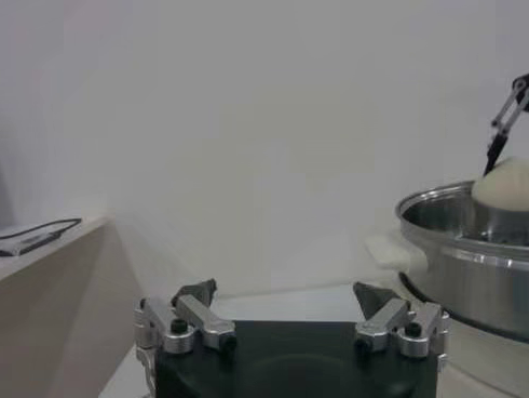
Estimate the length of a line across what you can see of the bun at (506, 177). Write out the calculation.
Real size ~ 5.9 cm
Endpoints: (506, 158), (506, 211)
Apparent size = 211 - 158 = 53 px
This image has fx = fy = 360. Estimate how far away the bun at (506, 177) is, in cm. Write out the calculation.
Depth = focal length * real size / apparent size = 360 * 5.9 / 53 = 40.1 cm
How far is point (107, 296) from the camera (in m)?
0.749
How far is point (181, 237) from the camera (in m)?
0.712
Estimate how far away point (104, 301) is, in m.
0.752
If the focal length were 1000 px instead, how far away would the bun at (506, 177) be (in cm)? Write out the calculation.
Depth = focal length * real size / apparent size = 1000 * 5.9 / 53 = 111.3 cm
